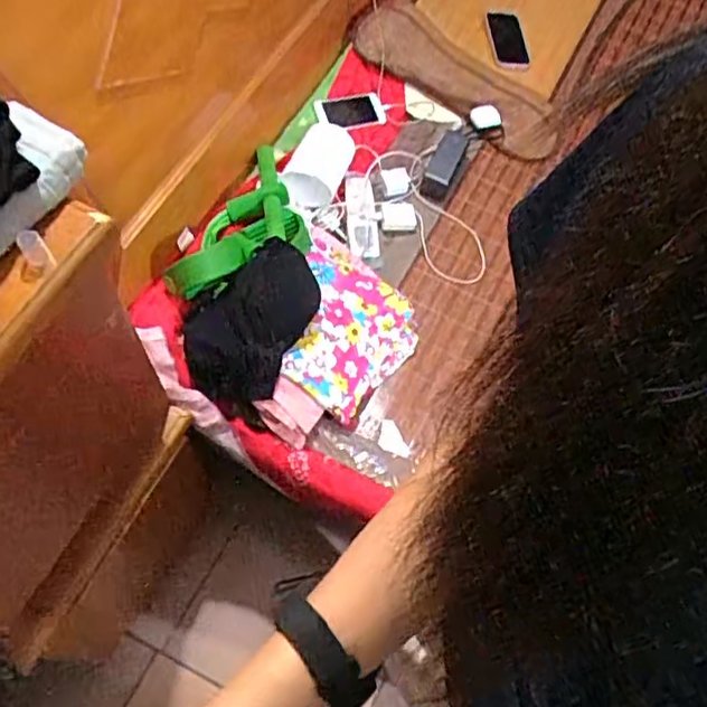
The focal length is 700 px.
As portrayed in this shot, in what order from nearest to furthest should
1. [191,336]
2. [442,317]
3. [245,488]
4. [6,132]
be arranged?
[6,132]
[191,336]
[442,317]
[245,488]

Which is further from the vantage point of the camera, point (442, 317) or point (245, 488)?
point (245, 488)

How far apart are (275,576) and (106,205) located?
773mm

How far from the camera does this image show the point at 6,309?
59.5 centimetres

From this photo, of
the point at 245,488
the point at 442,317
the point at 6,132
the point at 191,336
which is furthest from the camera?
the point at 245,488

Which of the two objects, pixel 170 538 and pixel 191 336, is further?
pixel 170 538

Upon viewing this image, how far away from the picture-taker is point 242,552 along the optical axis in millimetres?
1311

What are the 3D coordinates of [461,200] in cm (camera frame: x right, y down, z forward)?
(18.7, -26.4, 120.6)

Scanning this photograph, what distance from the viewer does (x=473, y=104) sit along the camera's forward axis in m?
1.248

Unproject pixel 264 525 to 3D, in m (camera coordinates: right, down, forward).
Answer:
(-0.168, 0.325, 1.319)

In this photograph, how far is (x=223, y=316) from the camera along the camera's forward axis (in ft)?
3.330

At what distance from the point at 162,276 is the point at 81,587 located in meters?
0.437

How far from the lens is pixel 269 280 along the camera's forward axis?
103.3 centimetres

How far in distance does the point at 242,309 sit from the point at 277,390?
0.431ft

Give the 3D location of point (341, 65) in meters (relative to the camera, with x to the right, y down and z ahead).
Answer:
(-0.020, -0.492, 1.189)

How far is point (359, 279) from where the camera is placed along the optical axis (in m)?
1.111

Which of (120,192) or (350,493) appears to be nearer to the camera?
(350,493)

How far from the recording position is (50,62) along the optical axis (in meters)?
0.806

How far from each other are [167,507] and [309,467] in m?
0.312

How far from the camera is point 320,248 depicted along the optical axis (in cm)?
110.2

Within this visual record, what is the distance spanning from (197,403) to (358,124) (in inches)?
21.86

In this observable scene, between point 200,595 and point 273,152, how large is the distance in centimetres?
80.8

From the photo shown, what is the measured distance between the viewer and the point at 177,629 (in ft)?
4.205
